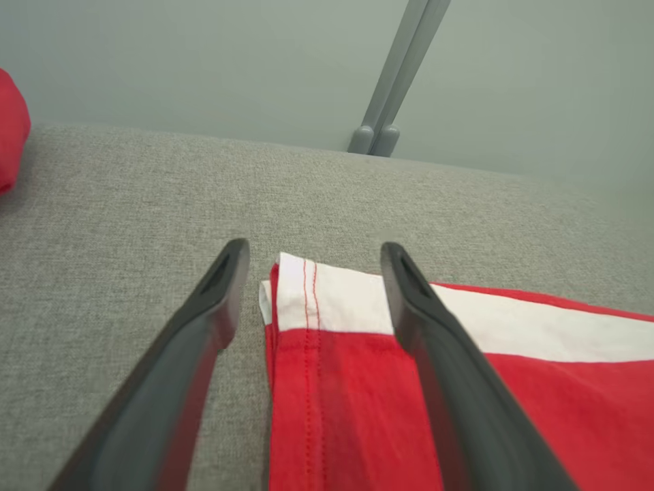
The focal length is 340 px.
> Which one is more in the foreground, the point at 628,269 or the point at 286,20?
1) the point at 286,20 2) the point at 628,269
2)
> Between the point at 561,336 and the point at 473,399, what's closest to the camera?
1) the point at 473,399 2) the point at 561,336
1)
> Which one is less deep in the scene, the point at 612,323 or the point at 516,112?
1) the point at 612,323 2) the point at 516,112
1)
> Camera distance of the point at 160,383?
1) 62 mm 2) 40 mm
1)
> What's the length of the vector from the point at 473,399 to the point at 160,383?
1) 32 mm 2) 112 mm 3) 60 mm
3)
